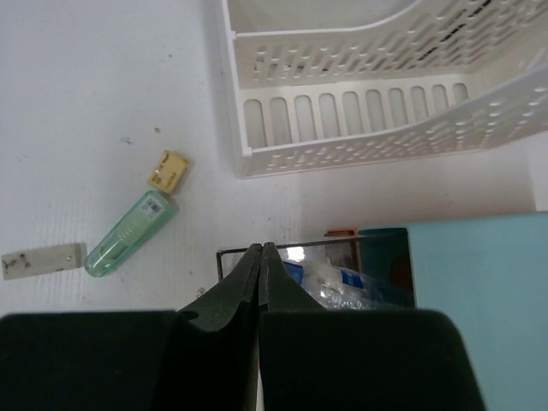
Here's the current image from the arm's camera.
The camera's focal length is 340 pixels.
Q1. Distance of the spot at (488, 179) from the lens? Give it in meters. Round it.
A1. 0.34m.

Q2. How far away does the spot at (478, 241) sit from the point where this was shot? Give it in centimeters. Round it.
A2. 17cm.

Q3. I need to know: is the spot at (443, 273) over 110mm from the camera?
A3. Yes.

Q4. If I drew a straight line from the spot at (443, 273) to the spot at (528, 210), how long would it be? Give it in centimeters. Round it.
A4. 25cm.

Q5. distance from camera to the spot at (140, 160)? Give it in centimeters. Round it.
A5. 29cm.

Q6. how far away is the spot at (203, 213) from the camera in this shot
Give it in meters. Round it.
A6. 0.30m.

